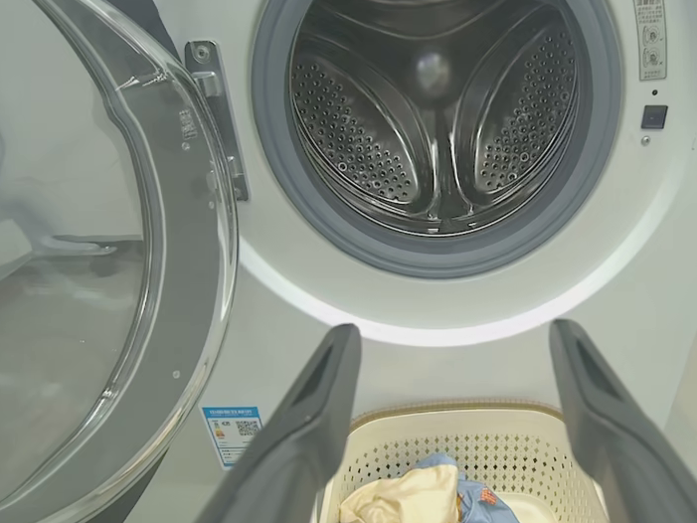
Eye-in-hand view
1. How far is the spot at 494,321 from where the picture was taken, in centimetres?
The camera is 52.6 centimetres from the spot at 494,321.
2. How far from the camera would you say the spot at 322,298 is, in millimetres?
Around 541 millimetres.
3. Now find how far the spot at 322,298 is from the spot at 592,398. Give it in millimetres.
Best guess: 469 millimetres.
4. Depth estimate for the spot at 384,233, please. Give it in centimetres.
That's 51.2 centimetres.
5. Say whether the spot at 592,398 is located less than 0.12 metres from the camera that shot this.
Yes.
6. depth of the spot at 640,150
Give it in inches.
It's about 16.8 inches away.
